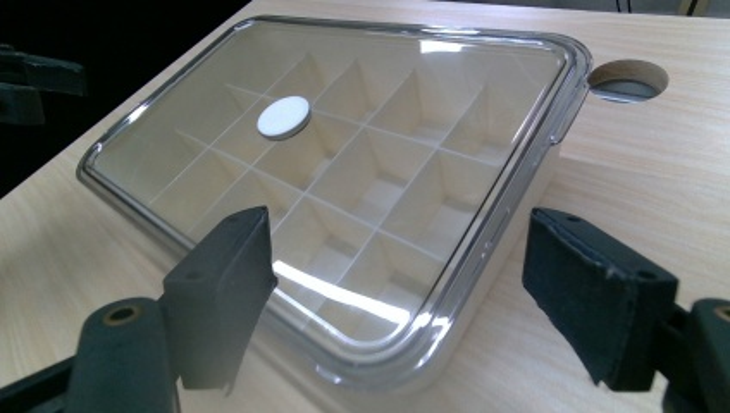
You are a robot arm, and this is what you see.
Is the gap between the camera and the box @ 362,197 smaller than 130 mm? no
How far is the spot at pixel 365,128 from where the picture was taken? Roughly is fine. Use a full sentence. The photo places the spot at pixel 365,128 at a depth of 250 mm.
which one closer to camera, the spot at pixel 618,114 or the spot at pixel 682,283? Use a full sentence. Of the spot at pixel 618,114 and the spot at pixel 682,283, the shallower in depth is the spot at pixel 682,283.
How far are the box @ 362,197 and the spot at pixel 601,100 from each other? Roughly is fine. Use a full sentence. The straight-line distance between the box @ 362,197 and the spot at pixel 601,100 is 185 mm.
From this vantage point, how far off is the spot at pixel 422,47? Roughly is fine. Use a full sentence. The distance between the lens and the spot at pixel 422,47 is 253 mm.
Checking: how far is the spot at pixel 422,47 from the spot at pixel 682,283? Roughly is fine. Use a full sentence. The direct distance between the spot at pixel 422,47 and the spot at pixel 682,283 works out to 200 mm.
